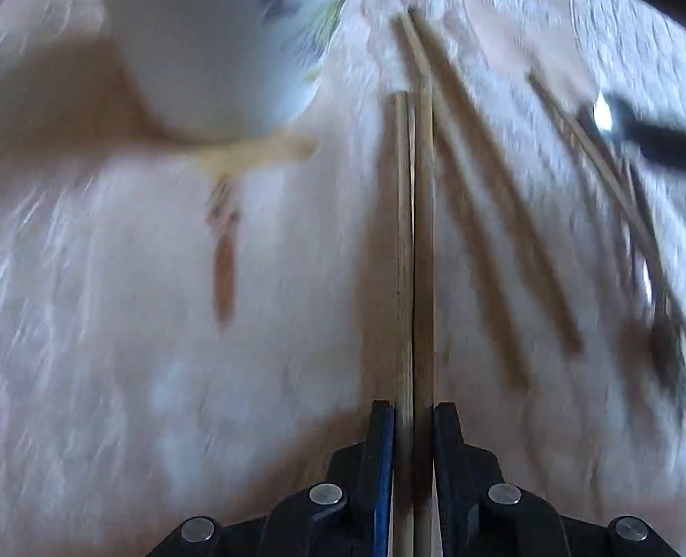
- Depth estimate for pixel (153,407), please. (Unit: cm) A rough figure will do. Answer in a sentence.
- The distance from the camera to pixel (153,407) is 12 centimeters.
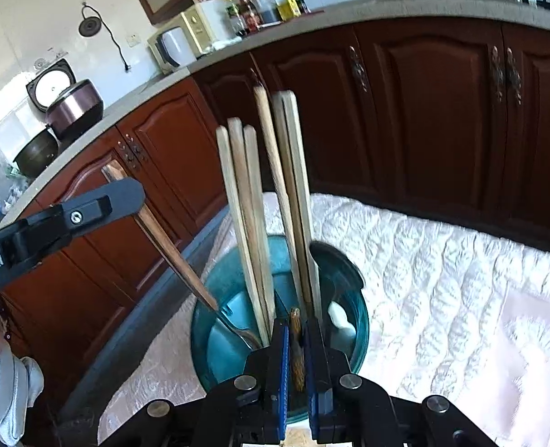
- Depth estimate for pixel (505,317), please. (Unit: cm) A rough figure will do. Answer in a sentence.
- The distance from the camera to pixel (505,317) is 18 centimeters.
